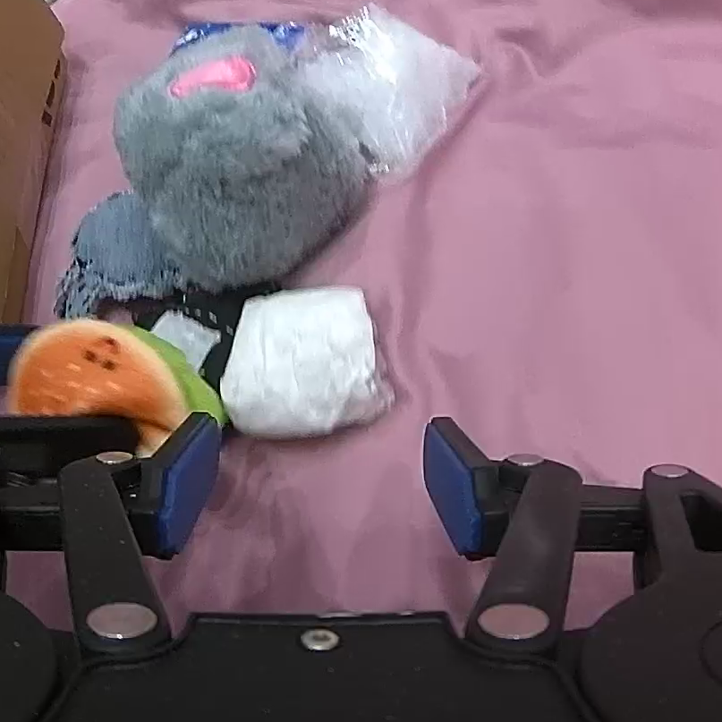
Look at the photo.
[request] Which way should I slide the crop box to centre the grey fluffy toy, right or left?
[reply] left
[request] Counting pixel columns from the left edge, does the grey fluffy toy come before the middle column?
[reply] yes
